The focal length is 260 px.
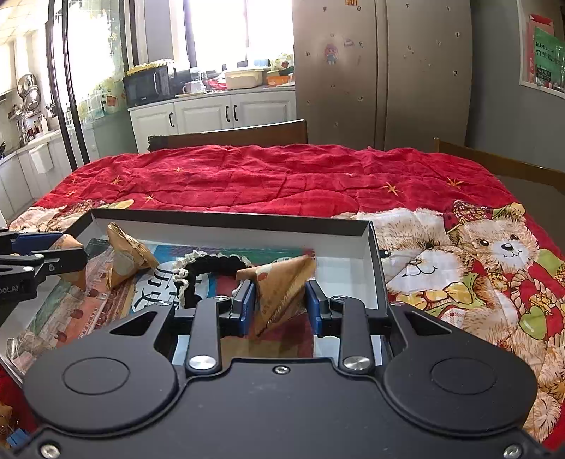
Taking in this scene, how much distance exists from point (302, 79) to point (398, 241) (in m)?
1.125

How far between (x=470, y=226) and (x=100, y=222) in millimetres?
441

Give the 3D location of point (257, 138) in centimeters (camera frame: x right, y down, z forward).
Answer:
(-5.9, -21.9, 66.6)

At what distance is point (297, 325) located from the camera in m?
0.170

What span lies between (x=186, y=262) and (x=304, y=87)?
1.186m

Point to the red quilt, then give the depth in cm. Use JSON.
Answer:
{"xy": [283, 177], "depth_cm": 37.8}

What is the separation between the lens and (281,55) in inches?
61.97

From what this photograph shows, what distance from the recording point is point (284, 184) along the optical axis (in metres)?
0.363

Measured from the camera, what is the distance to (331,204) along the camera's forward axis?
0.312 m

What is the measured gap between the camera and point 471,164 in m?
0.403

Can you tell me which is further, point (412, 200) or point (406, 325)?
point (412, 200)

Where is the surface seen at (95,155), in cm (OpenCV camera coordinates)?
(-143.2, -51.6, 162.9)

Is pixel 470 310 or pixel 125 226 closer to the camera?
pixel 470 310

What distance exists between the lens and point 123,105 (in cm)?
178.3

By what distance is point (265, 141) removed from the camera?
26.09 inches

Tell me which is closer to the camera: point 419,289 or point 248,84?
point 419,289

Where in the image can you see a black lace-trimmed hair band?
(208,268)

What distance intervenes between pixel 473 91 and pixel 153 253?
155.5 cm

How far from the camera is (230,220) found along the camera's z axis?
238 millimetres
